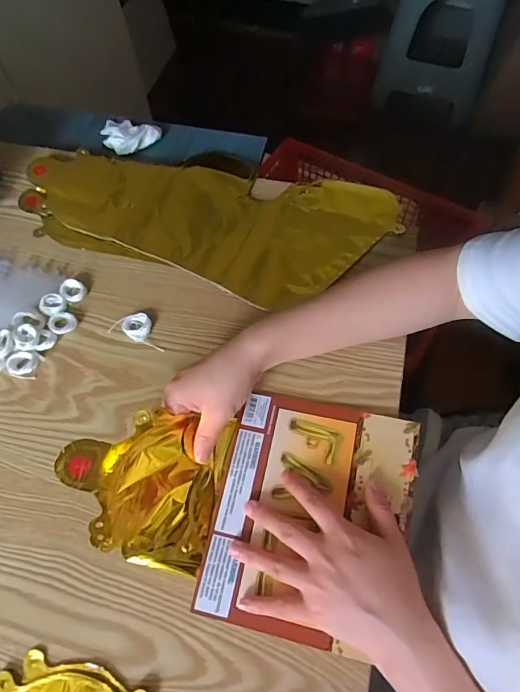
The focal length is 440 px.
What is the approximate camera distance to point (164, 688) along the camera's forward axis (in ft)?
1.107

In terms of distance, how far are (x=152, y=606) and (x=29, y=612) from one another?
102mm

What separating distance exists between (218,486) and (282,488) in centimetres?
5.7

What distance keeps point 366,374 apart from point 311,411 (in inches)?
2.69

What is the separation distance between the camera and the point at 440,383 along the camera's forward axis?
68.8 cm

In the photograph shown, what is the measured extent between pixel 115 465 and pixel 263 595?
15.9 centimetres

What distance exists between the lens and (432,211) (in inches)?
36.16

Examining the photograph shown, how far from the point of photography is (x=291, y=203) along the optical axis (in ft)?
1.779

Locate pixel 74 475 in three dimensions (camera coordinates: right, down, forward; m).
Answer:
(-0.143, 0.100, 0.342)

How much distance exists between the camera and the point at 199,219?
0.531 metres

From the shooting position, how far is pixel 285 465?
1.326ft

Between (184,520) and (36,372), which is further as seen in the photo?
(36,372)

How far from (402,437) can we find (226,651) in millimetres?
229

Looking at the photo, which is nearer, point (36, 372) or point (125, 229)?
point (36, 372)

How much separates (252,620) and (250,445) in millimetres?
140

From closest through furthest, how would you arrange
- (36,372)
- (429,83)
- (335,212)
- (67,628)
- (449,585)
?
(449,585), (67,628), (36,372), (335,212), (429,83)

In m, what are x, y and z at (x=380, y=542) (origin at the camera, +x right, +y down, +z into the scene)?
(0.094, 0.154, 0.346)

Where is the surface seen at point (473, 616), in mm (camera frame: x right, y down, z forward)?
(131, 166, 272)

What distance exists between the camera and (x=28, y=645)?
13.90 inches

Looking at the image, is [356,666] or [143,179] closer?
[356,666]

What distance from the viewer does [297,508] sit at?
386mm

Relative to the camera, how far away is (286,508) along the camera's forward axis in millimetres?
386

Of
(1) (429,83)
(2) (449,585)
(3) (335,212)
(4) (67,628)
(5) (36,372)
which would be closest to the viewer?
(2) (449,585)
